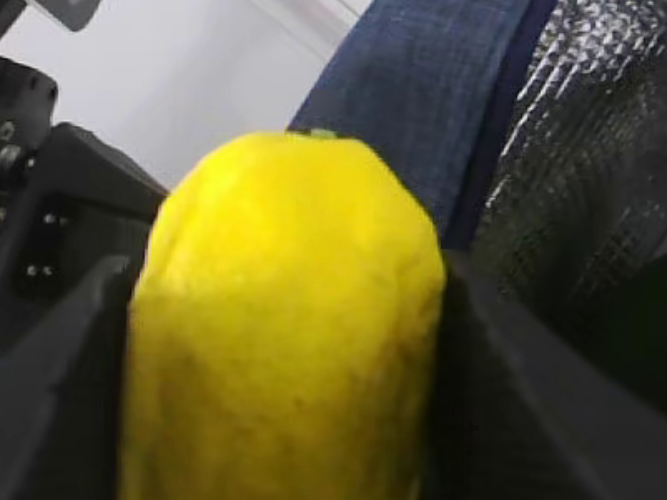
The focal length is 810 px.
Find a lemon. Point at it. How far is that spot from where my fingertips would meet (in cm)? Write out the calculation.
Where the fingertips would meet: pixel (280, 310), depth ≈ 12.1 cm
Lemon: pixel (283, 344), depth ≈ 9.5 cm
Forward = object depth - fingertip depth = 9.5 - 12.1 = -2.6 cm
Right of the fingertips ≈ 0.1 cm
Down from the fingertips ≈ -0.2 cm
Total distance = sqrt(forward^2 + right^2 + down^2) = sqrt((-2.6)^2 + 0.1^2 + (-0.2)^2) = 2.6 cm
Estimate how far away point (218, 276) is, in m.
0.097
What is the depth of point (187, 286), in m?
0.097
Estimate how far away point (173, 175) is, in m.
0.919
